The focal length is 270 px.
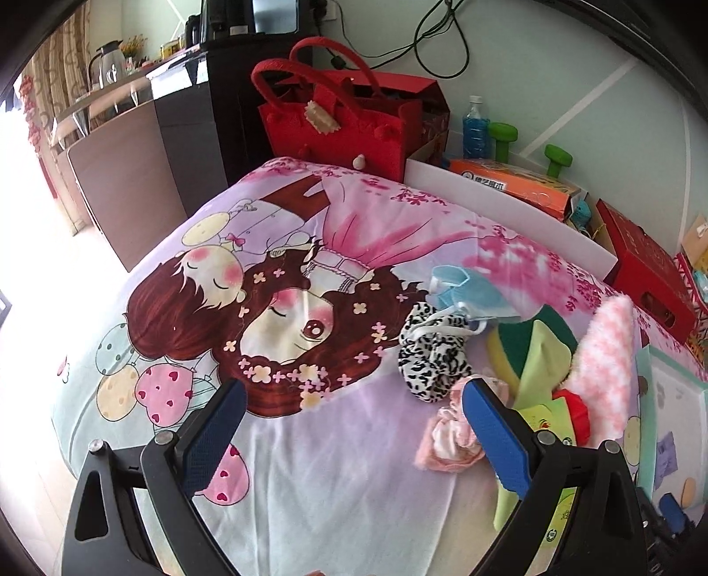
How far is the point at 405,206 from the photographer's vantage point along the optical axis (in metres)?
0.371

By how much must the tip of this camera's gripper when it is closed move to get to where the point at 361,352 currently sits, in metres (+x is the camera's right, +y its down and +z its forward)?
(0.007, 0.005, 0.098)

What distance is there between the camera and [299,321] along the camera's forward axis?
24.6 cm

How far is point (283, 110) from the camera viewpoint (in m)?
0.397

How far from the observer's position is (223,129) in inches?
16.78

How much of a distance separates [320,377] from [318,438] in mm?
50

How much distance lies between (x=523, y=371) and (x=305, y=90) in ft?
1.910

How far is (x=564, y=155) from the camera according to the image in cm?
41.0

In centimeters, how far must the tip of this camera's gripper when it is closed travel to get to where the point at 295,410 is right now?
9.1

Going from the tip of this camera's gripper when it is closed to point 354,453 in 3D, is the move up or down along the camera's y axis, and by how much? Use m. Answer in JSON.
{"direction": "down", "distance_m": 0.073}

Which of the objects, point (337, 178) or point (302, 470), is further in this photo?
point (337, 178)

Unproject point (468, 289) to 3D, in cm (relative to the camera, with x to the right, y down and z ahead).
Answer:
(9.7, -1.3, 21.5)

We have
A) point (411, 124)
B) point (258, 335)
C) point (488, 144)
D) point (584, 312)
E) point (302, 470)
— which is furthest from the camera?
point (488, 144)

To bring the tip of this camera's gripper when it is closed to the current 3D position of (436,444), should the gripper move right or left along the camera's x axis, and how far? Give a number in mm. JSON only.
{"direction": "right", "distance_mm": 57}

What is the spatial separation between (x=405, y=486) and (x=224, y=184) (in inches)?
25.07

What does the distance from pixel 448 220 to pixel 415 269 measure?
0.121 metres

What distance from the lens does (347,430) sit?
0.188m

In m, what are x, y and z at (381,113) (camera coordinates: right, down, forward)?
(0.043, -0.290, 0.337)

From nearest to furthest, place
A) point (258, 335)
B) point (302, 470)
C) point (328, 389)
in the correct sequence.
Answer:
point (302, 470) → point (328, 389) → point (258, 335)

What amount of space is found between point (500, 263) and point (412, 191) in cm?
18.9

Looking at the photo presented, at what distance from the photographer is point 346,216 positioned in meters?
0.344

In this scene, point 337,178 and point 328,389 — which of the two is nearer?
point 328,389

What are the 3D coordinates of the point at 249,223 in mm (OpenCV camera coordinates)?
(-127, -101, 307)

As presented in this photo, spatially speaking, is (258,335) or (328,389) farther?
(258,335)

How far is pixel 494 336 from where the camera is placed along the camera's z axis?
22.0 cm

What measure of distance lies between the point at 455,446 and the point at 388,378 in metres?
0.078

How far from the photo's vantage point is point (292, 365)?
21.8 cm
